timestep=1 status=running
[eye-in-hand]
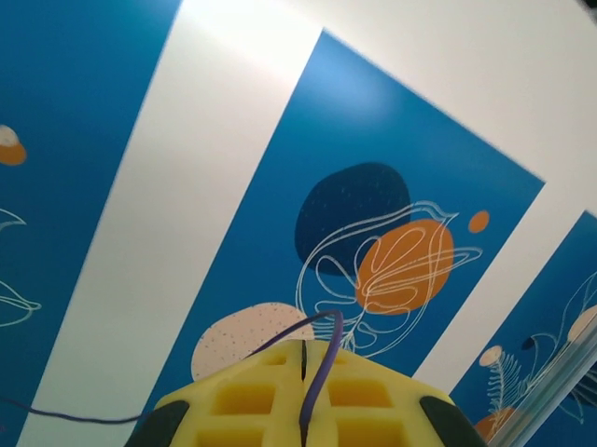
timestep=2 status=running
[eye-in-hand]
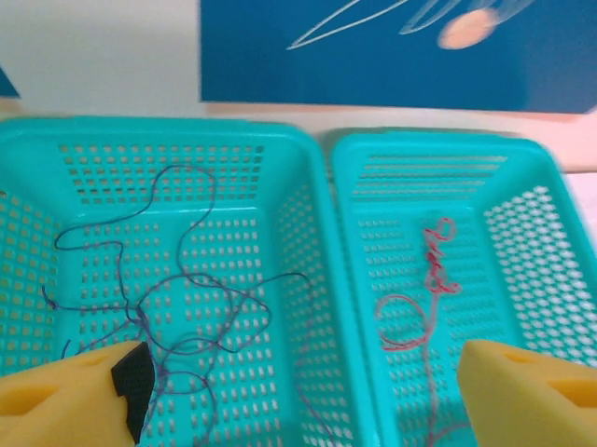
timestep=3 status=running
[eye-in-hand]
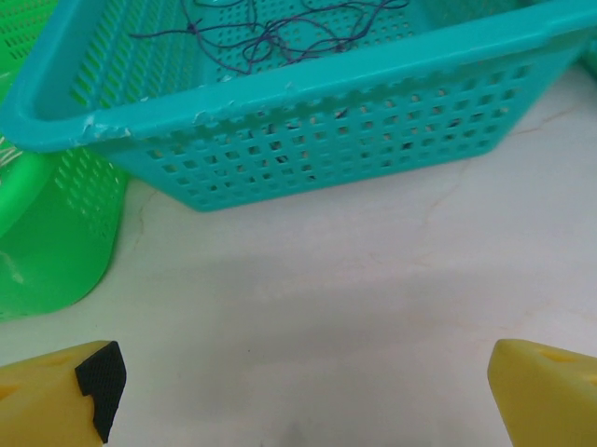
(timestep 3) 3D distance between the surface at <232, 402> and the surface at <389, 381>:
73 mm
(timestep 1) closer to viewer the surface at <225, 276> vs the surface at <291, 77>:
the surface at <291, 77>
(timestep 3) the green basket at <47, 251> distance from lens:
173 mm
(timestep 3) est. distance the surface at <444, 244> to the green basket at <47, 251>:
197 mm
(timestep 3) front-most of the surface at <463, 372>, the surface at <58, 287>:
the surface at <463, 372>
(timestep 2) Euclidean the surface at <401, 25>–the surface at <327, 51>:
53 mm
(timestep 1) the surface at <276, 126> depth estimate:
378 mm
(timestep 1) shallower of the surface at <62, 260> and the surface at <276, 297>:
the surface at <62, 260>
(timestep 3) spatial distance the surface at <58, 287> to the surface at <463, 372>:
207 mm
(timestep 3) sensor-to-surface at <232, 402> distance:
170 mm
